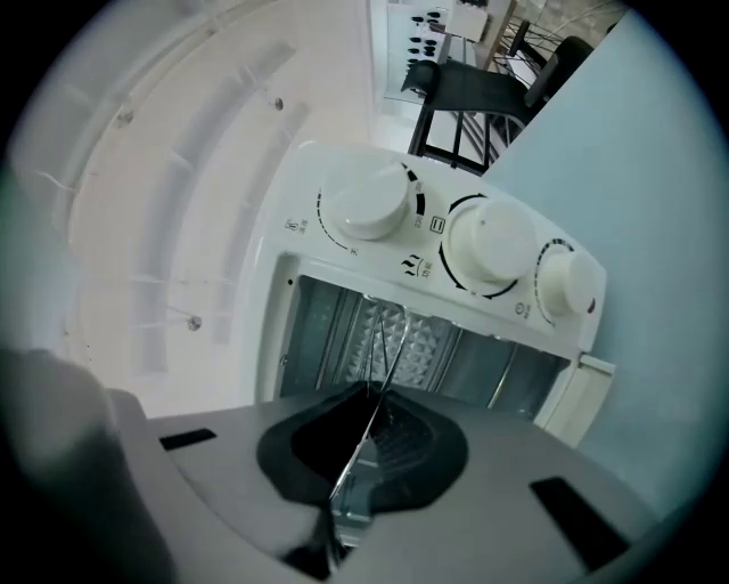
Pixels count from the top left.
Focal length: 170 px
camera to point (429, 347) distance pls
Tell me briefly.
Answer: From where the picture was taken, point (429, 347) is about 33.6 cm away.
camera to point (341, 219) distance pls
Tell me briefly.
Answer: From where the picture was taken, point (341, 219) is about 7.0 cm away.
camera to point (354, 241) distance pls
Tell me briefly.
Answer: From where the picture was taken, point (354, 241) is about 8.0 cm away.
camera to point (359, 269) distance pls
Tell me briefly.
Answer: From where the picture was taken, point (359, 269) is about 8.2 cm away.
